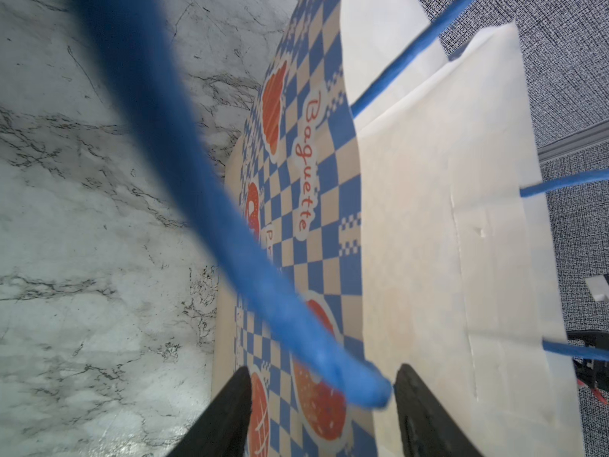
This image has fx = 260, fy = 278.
**For this photo, is pixel (71, 74) or pixel (600, 405) closer to the camera?**
Pixel (71, 74)

**For this photo, is pixel (212, 353) or pixel (601, 88) closer to the camera?**
Pixel (212, 353)

**For this photo, is pixel (85, 346) or pixel (558, 18) closer to the camera?**
Pixel (85, 346)

